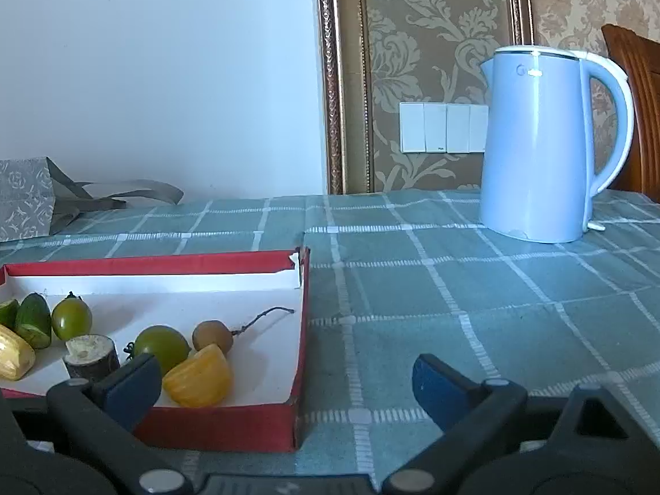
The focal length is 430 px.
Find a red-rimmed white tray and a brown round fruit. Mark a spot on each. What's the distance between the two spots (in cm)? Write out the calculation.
Red-rimmed white tray: at (129, 295), depth ~ 37.4 cm
Brown round fruit: at (212, 332), depth ~ 27.4 cm
Offset across the image ~ 9.7 cm
Depth offset = 37.4 - 27.4 = 10.0 cm
Straight-line distance = sqrt(offset across the image**2 + depth offset**2) = sqrt(9.7**2 + 10.0**2) = 13.9 cm
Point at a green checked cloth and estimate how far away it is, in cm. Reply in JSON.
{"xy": [647, 308], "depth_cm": 28.1}
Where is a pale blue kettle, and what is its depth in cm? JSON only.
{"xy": [539, 181], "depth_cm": 43.1}
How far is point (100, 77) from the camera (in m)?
0.765
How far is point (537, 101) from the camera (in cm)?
41.1
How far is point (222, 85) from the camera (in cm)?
77.5
